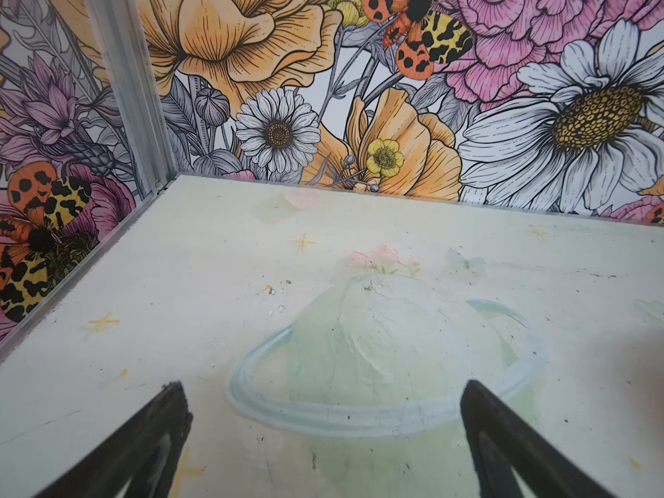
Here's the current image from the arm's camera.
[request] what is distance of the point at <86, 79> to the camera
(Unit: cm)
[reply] Looks like 31.5 centimetres.
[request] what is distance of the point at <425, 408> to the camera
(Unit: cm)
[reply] Looks like 20.8 centimetres.
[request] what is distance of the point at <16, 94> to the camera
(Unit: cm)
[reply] Looks like 24.5 centimetres.
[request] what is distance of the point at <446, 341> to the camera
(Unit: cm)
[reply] Looks like 25.2 centimetres.
